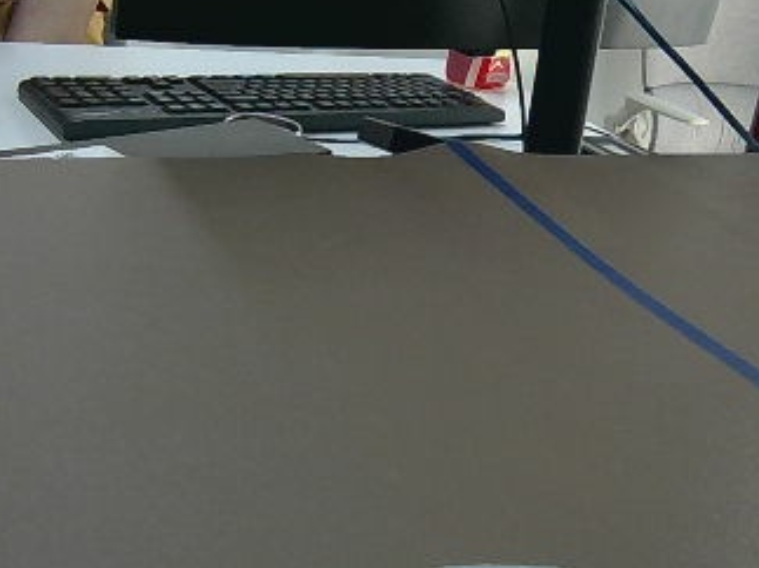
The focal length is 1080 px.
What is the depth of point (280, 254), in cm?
46.4
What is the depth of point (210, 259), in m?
0.449
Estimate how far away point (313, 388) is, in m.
0.360
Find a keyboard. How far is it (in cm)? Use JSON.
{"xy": [83, 106], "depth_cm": 87.9}
